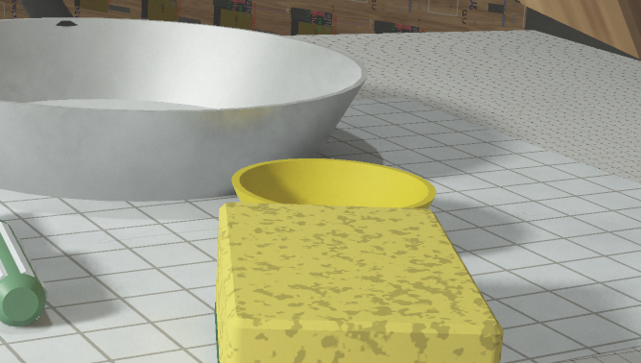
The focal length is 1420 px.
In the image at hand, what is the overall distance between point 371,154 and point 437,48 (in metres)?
0.341

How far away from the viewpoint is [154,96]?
2.600 ft

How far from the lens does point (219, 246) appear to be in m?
0.463

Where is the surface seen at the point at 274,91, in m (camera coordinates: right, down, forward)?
(-0.025, -0.048, 0.767)

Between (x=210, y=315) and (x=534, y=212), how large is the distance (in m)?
0.202

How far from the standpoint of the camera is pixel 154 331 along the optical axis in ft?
1.536

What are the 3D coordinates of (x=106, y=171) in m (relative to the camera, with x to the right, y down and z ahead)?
(-0.090, -0.004, 0.600)

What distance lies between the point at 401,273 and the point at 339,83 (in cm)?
31.6

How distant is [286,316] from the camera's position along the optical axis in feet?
1.232

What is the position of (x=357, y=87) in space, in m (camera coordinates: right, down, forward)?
(0.017, -0.043, 0.659)

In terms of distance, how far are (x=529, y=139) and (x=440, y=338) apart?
1.354 feet

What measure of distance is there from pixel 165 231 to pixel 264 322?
20.8 cm

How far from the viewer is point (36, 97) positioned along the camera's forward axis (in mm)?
774

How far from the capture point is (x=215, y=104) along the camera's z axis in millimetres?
784

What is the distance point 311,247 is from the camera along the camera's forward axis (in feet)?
1.425

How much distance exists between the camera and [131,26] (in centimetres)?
80.3

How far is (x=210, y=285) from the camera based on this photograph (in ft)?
1.690
